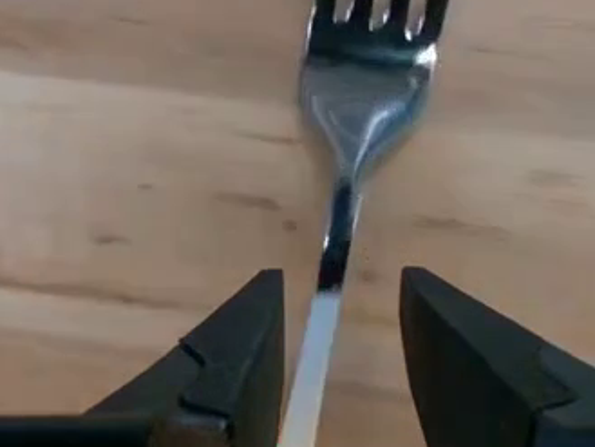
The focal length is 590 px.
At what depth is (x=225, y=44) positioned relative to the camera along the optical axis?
0.116m

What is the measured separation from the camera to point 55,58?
117 millimetres

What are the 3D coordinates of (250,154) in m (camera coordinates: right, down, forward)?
(-0.010, -0.014, 0.121)

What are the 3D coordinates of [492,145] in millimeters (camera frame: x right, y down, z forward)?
(40, -16, 120)

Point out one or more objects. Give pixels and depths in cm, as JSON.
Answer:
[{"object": "fork", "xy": [377, 37], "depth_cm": 11.3}]

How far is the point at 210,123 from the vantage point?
0.120 metres

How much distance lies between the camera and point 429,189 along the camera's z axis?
12.2cm

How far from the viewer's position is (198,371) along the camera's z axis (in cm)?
6.7

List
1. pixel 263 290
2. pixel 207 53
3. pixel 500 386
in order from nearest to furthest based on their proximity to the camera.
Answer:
pixel 500 386 → pixel 263 290 → pixel 207 53

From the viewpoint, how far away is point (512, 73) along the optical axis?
11.7cm

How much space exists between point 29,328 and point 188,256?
40mm

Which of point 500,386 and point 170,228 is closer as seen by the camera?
point 500,386

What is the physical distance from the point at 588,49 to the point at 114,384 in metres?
0.124

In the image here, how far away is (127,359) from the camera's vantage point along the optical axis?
13.2 cm

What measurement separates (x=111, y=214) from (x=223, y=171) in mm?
26

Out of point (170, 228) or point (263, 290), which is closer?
point (263, 290)

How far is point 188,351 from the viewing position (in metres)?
0.072

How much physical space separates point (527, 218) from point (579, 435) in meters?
0.075
